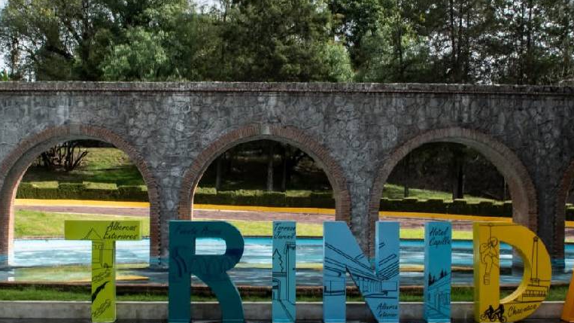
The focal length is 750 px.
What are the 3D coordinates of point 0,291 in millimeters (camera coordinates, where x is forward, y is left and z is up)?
(13470, 5146, -2321)

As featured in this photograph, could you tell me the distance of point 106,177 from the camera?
4622 centimetres

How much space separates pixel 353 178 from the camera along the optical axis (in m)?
16.8

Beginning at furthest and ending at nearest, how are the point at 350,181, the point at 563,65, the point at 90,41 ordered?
1. the point at 90,41
2. the point at 563,65
3. the point at 350,181

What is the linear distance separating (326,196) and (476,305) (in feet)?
86.6

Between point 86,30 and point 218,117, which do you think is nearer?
point 218,117

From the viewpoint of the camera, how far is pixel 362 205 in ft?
55.1

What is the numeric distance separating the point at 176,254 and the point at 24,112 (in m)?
8.80

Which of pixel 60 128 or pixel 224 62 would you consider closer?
pixel 60 128

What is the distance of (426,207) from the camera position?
34813mm

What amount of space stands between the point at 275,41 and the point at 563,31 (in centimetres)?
1402

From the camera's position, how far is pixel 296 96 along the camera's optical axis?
16.7 m

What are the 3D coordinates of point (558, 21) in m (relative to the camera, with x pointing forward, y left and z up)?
(36.82, -13.24, 6.83)

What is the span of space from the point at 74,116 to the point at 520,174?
10.1 m

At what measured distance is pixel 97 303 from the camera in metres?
9.85

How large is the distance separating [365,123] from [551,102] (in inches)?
169

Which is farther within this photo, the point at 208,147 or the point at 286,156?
the point at 286,156

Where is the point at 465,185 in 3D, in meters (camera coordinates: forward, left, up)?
(46.41, -10.93, -1.47)

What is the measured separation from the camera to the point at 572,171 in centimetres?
1715

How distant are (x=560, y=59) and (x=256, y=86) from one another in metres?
24.5

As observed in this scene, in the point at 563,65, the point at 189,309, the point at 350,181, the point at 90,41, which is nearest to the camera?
the point at 189,309

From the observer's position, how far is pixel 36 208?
30.4m

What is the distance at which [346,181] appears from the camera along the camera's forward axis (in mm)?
16739
